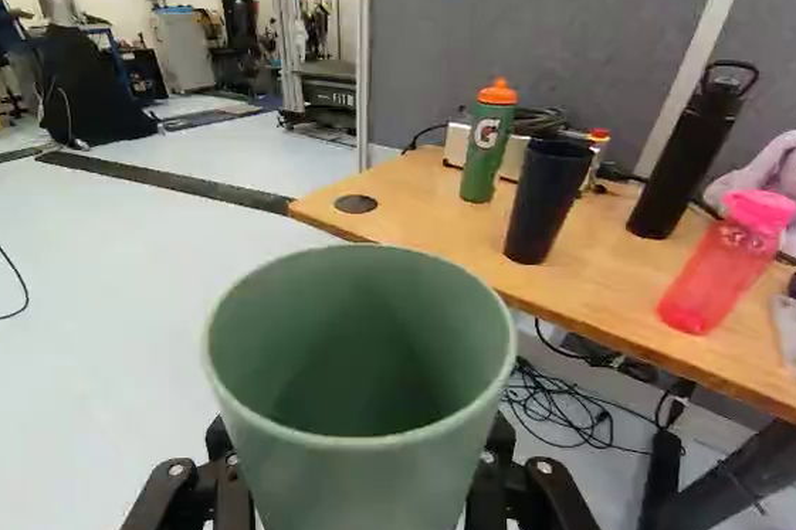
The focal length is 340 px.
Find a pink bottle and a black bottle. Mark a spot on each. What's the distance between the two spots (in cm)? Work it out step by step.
Pink bottle: at (727, 261), depth ≈ 36.6 cm
Black bottle: at (691, 149), depth ≈ 50.7 cm
Gap across the image ≈ 21.8 cm
Depth gap = 50.7 − 36.6 = 14.1 cm
Total distance = √(gap across the image² + depth gap²) = √(21.8² + 14.1²) = 26.0 cm
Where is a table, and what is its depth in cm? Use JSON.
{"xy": [429, 218], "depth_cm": 65.9}
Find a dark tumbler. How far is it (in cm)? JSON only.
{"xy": [548, 199], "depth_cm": 46.4}
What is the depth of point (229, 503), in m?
0.107
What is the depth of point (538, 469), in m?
0.117
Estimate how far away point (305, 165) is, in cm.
287.1
